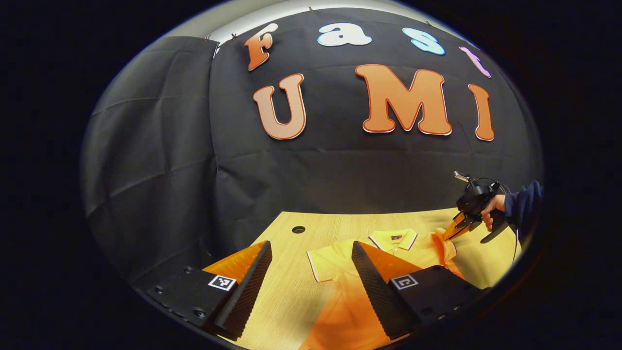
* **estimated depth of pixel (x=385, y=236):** 18.2 in
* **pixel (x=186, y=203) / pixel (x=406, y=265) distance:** 30.1 in
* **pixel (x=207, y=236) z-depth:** 23.9 in
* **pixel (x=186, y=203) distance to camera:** 20.5 in
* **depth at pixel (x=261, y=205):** 29.0 in
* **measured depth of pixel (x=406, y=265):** 3.3 in
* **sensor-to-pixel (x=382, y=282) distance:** 2.8 in
